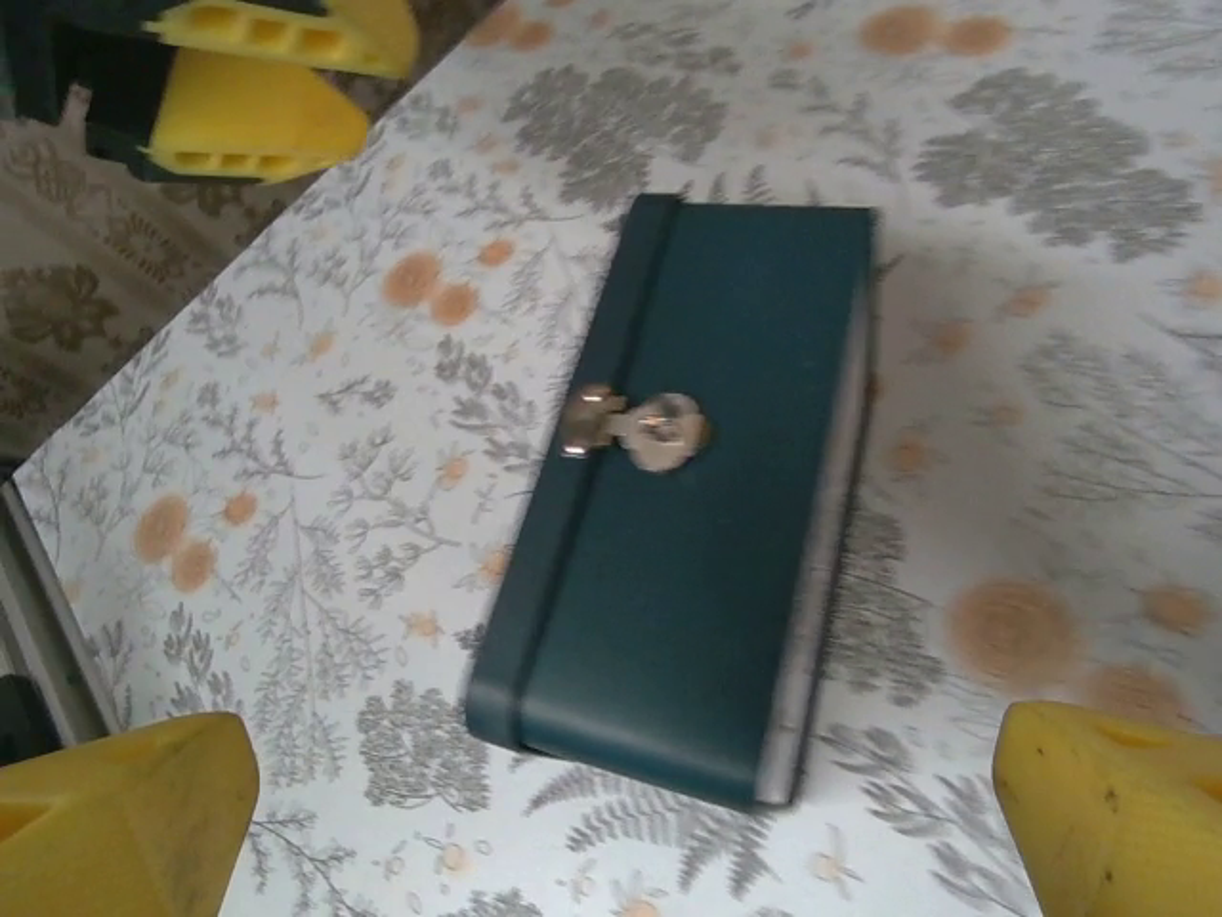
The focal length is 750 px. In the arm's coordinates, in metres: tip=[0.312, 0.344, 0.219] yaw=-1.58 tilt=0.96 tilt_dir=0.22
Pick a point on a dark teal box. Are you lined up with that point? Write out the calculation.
Dark teal box: pixel (652, 650)
Spot straight below the gripper: (735, 785)
Gap right in the image ~ -0.017 m
Gap up in the image ~ 0.030 m
Image right, in the arm's axes = (cos(yaw), sin(yaw)) = (cos(-1.58), sin(-1.58)) = (-0.009, -1.000)
Image up, in the arm's axes = (-sin(yaw), cos(yaw)) = (1.000, -0.009)
Move = gap right * image right + gap up * image up = -0.017 * (-0.009, -1.000) + 0.030 * (1.000, -0.009) = (0.030, 0.017) m
Target = tip + move = (0.312, 0.344) + (0.030, 0.017) = (0.342, 0.361) m
Length of the move = sqrt(0.030**2 + 0.017**2) = 0.034 m
Lined up (within 0.02 m)? 0.034 >= 0.02, so no
